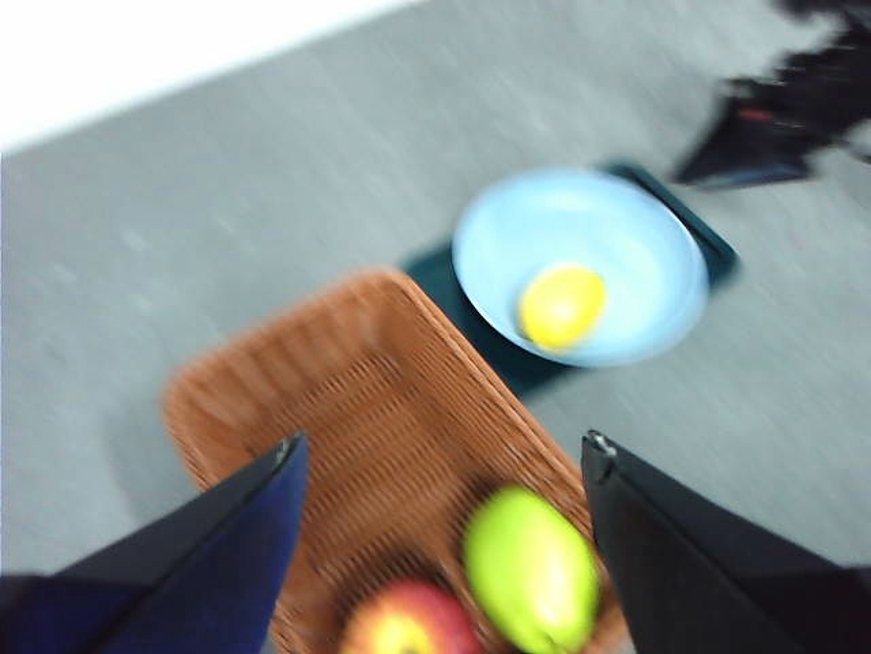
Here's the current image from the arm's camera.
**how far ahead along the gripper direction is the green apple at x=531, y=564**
To be level with the green apple at x=531, y=564, the gripper must still advance 152mm.

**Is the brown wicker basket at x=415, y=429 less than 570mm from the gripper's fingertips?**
Yes.

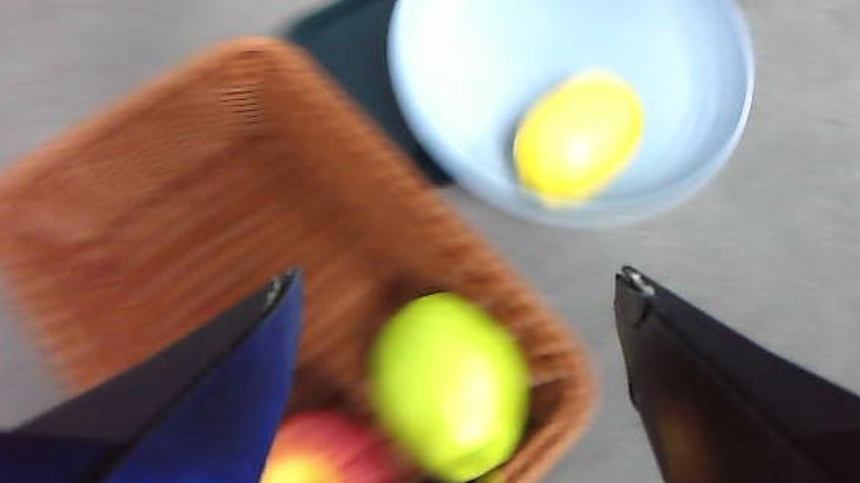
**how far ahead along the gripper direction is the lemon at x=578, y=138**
To be level with the lemon at x=578, y=138, the gripper must still advance 268mm.

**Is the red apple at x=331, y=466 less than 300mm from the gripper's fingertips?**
Yes.

